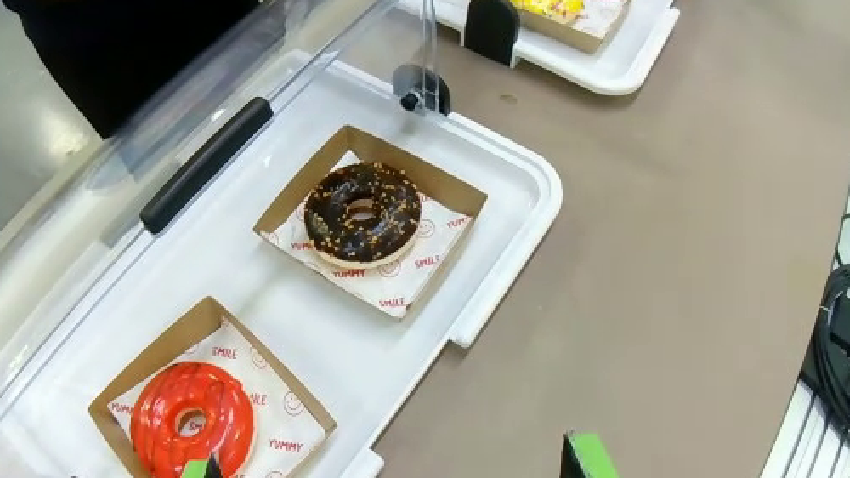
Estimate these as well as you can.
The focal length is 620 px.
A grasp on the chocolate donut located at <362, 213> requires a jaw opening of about 9.1 centimetres.
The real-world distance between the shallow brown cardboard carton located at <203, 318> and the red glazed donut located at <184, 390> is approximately 6.0 centimetres.
